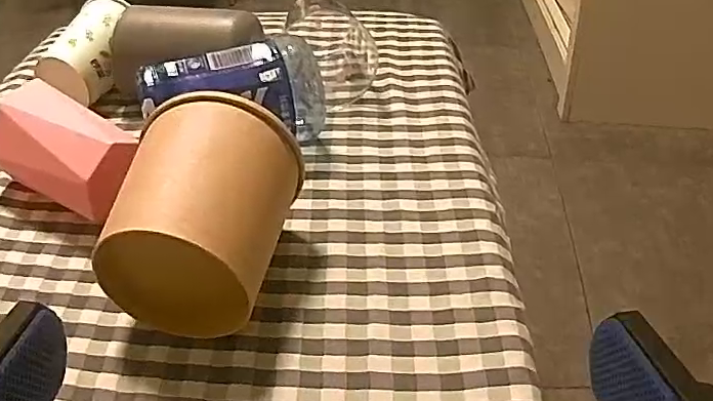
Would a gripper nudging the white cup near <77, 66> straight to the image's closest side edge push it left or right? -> left
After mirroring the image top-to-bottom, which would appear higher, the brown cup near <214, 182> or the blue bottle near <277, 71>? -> the brown cup
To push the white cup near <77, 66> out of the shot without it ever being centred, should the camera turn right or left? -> right
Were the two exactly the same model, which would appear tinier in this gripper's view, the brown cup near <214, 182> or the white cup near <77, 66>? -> the white cup
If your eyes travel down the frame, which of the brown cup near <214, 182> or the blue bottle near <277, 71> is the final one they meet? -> the brown cup
